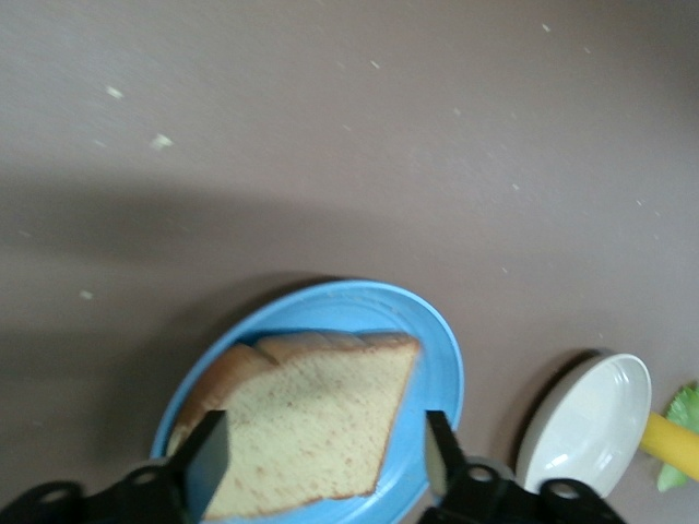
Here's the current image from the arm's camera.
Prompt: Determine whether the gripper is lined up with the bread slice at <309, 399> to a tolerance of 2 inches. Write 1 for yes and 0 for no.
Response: 1

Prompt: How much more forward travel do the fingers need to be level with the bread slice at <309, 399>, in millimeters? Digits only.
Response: 69

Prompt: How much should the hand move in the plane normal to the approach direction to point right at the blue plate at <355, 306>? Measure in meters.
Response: 0.012 to the right; 0.031 up

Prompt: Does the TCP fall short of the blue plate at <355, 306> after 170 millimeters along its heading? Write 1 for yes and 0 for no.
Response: 0

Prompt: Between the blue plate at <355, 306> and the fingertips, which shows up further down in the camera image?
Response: the fingertips

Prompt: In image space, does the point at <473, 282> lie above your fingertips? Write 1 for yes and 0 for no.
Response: 1

